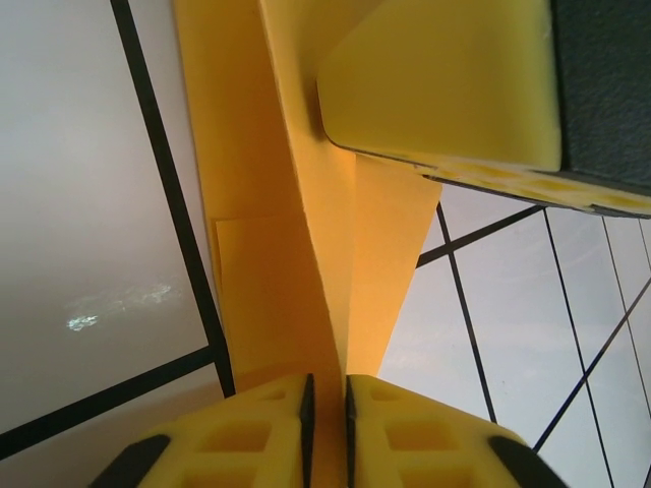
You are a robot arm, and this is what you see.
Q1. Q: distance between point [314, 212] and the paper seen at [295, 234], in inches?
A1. 0.5 inches.

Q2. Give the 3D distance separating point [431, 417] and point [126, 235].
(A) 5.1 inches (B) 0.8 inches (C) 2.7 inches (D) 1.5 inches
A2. C

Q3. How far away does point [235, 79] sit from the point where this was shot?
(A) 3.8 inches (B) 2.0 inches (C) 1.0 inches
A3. A

